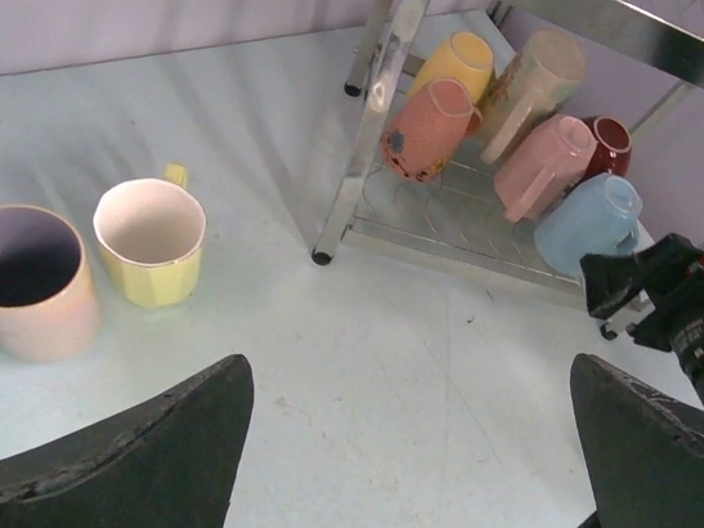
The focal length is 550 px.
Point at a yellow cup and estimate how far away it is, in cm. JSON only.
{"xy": [462, 58], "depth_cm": 60.7}
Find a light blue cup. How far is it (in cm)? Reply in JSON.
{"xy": [591, 227], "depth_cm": 60.0}
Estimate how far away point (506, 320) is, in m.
0.669
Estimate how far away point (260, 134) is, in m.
0.650
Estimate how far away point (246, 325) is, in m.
0.550
